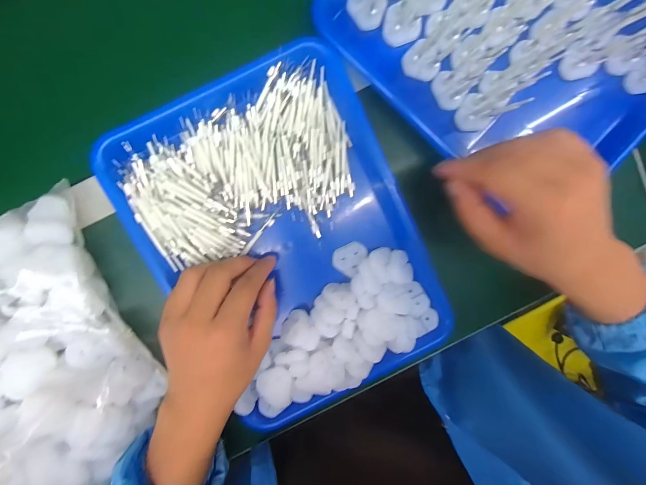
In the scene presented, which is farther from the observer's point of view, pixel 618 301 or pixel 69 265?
pixel 69 265

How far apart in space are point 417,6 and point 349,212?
211 mm

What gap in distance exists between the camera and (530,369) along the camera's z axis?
13.09 inches

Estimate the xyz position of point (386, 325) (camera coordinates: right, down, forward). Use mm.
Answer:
(64, 85, 317)

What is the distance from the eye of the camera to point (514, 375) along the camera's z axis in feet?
1.09

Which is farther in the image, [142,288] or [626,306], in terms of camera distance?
[142,288]

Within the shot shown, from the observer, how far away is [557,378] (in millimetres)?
314

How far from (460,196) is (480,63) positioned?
0.16m

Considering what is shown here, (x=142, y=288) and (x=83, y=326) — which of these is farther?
(x=142, y=288)

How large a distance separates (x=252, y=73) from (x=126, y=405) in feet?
1.13

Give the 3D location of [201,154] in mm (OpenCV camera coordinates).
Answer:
(-115, -83, 294)

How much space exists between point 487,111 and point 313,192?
19.2 cm

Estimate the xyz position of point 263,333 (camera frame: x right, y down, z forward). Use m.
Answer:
(-0.056, 0.086, 0.292)

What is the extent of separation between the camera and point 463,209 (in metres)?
0.25

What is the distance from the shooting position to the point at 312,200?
0.32 meters

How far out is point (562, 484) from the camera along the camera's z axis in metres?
0.22

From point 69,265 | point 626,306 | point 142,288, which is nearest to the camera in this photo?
point 626,306

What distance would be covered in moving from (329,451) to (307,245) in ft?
0.81

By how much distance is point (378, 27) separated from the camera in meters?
0.30

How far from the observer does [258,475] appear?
296 mm

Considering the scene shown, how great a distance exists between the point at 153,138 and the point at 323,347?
0.843ft

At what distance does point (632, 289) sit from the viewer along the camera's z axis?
0.25m

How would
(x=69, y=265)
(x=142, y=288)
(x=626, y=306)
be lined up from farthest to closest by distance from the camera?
1. (x=142, y=288)
2. (x=69, y=265)
3. (x=626, y=306)
